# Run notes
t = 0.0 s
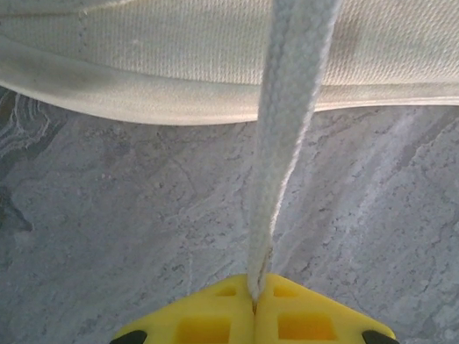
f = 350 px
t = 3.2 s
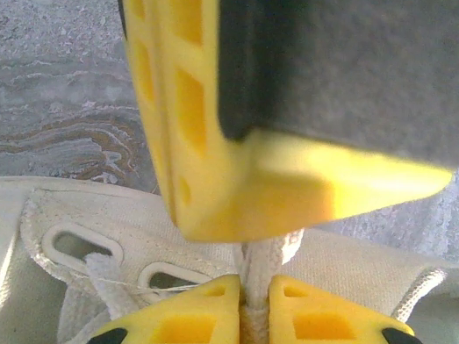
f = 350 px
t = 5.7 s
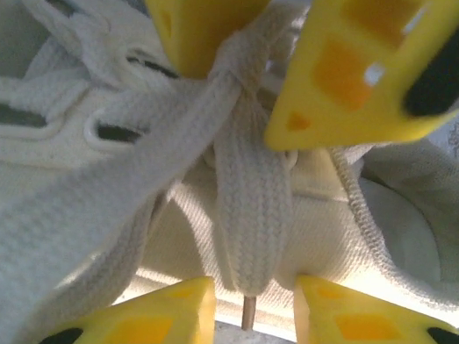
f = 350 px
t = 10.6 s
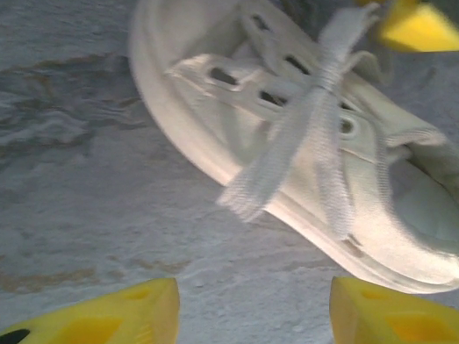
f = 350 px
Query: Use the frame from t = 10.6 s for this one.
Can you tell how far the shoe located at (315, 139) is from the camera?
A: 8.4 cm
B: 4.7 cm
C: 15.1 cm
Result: C
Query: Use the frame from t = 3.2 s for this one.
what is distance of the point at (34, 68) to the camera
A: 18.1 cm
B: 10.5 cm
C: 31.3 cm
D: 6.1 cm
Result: A
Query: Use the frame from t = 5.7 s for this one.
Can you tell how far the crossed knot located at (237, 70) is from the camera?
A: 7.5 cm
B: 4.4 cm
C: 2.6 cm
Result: A
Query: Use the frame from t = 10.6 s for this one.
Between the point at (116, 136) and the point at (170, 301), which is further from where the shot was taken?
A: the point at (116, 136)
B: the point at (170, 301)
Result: A
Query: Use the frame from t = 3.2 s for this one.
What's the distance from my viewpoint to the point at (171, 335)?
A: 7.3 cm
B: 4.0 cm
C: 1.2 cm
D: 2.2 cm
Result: A
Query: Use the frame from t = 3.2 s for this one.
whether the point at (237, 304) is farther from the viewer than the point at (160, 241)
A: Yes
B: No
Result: B
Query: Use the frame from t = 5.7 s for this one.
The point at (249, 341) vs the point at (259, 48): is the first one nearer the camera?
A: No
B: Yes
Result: A
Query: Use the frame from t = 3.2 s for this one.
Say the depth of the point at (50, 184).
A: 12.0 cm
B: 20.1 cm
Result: A
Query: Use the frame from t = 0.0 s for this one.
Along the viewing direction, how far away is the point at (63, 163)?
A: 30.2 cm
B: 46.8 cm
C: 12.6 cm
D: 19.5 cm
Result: C
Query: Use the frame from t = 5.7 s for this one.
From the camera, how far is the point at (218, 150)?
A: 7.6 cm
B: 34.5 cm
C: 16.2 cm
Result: A
